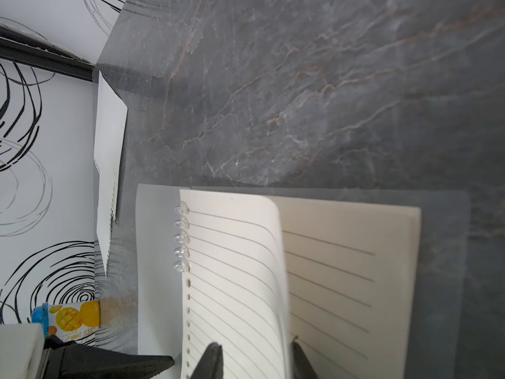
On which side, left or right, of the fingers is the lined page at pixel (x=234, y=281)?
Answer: Left.
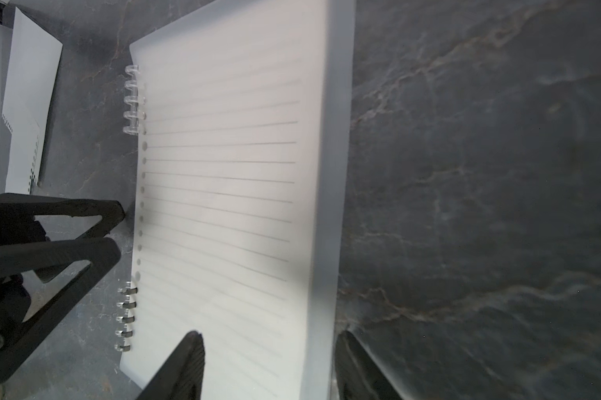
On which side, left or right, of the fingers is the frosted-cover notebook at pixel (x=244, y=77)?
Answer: Left.
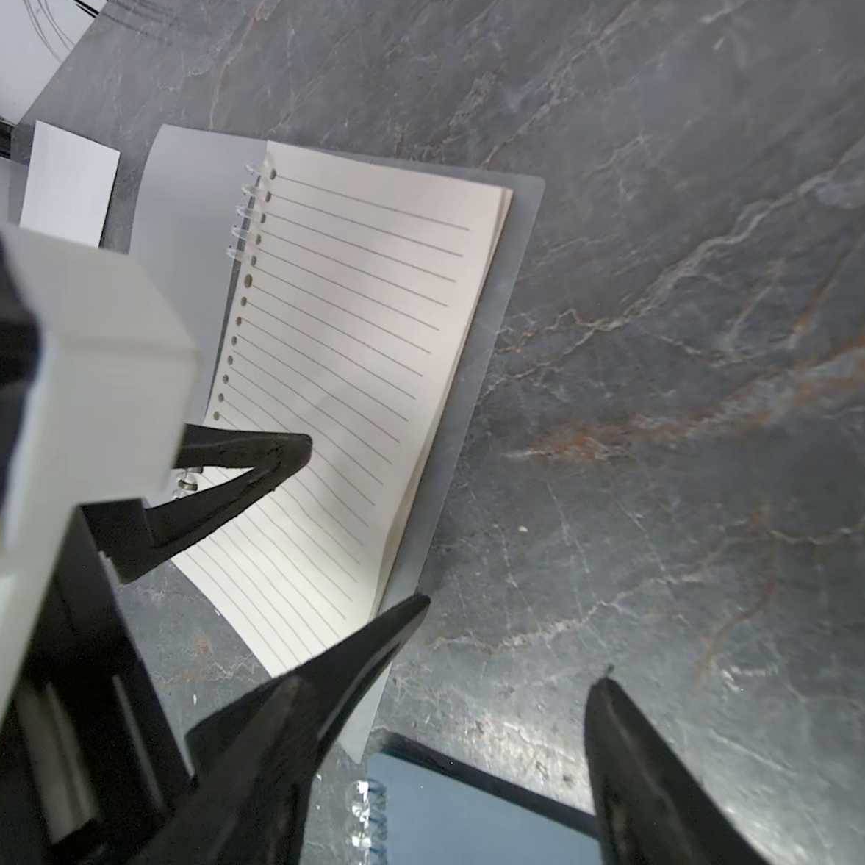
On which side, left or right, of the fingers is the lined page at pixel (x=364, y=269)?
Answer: Left.
